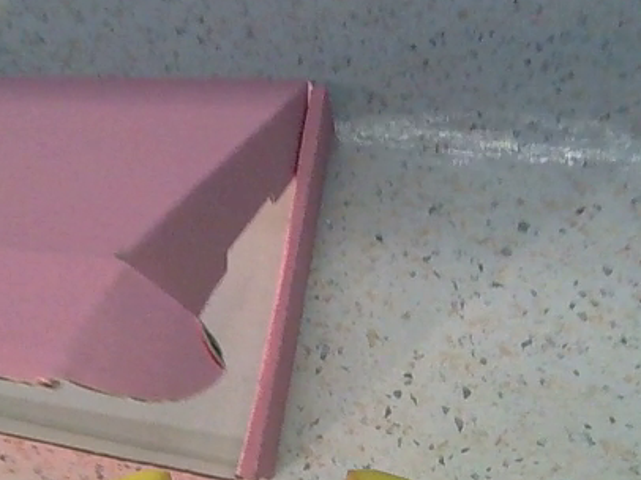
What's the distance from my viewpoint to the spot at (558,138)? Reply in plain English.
From the lens, the spot at (558,138) is about 22.0 centimeters away.

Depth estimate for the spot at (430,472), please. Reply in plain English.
The distance between the lens and the spot at (430,472) is 19.1 centimeters.

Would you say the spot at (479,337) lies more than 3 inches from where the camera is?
yes

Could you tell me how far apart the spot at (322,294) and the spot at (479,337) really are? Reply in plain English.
The actual distance between the spot at (322,294) and the spot at (479,337) is close to 5.3 centimeters.

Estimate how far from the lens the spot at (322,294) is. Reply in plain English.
From the lens, the spot at (322,294) is about 21.5 centimeters away.

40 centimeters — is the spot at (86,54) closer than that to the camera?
yes

